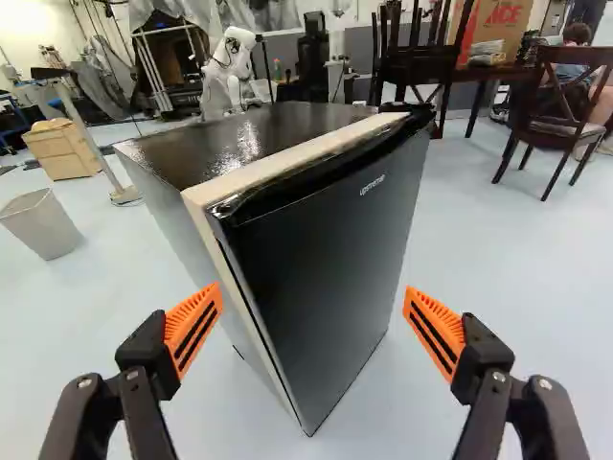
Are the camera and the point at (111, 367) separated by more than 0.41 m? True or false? true
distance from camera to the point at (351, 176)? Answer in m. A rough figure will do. 0.31 m
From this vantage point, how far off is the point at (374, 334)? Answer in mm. 760 mm
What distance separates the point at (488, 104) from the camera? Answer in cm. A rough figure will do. 339 cm
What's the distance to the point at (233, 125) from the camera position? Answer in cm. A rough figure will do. 45 cm
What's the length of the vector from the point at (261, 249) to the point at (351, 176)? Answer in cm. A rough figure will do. 16 cm
